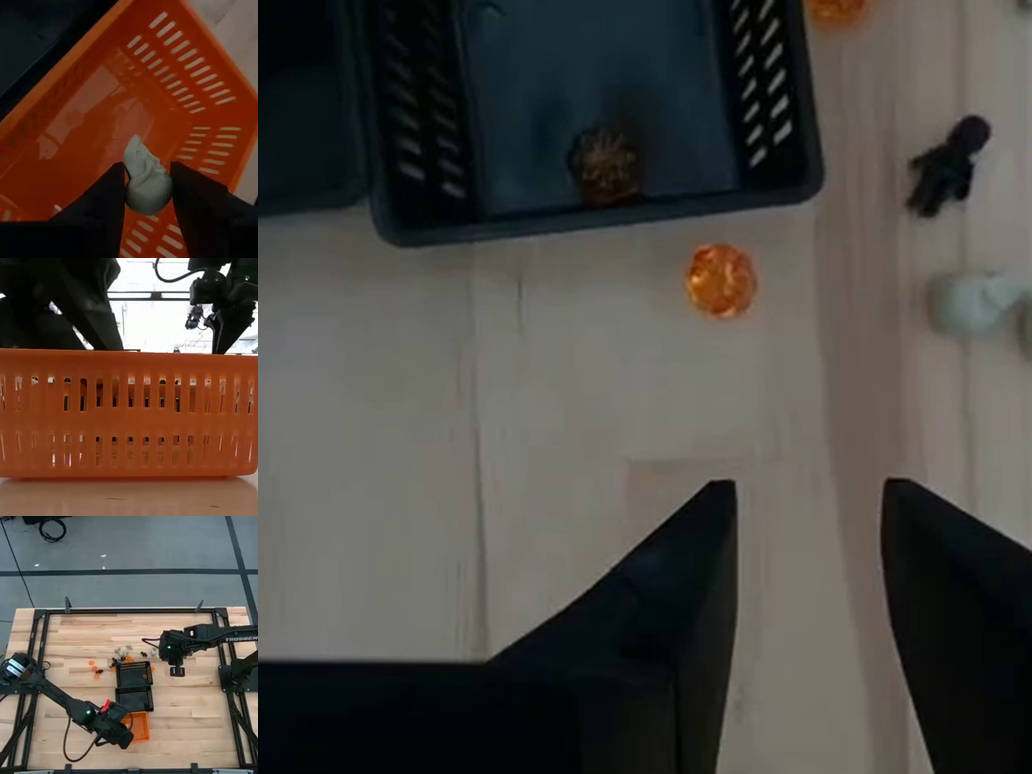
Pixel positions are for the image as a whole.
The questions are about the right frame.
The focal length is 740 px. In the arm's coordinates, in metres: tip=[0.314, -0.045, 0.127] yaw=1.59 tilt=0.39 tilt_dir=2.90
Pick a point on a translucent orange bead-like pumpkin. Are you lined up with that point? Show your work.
Translucent orange bead-like pumpkin: at (718, 279)
Where the gripper would land: (723, 451)
Gap right in the image ~ -0.003 m
Gap up in the image ~ 0.055 m
Image right, in the arm's axes = (cos(yaw), sin(yaw)) = (cos(1.59), sin(1.59)) = (-0.019, 1.000)
Image up, in the arm's axes = (-sin(yaw), cos(yaw)) = (-1.000, -0.019)
Move = gap right * image right + gap up * image up = -0.003 * (-0.019, 1.000) + 0.055 * (-1.000, -0.019) = (-0.055, -0.004) m
Target = tip + move = (0.314, -0.045) + (-0.055, -0.004) = (0.259, -0.049) m
Distance to move = sqrt((-0.055)**2 + (-0.004)**2) = 0.055 m
Lined up (within 0.02 m)? 0.055 >= 0.02, so no
